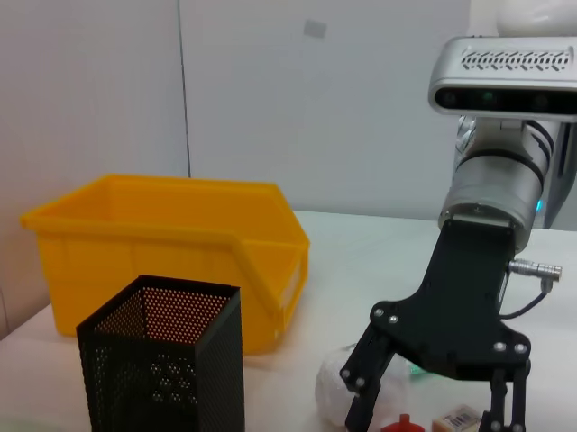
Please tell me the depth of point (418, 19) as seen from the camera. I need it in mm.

Approximately 730 millimetres.

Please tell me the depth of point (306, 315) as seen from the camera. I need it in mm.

Approximately 537 millimetres.

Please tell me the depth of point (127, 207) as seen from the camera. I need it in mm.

Approximately 571 millimetres.

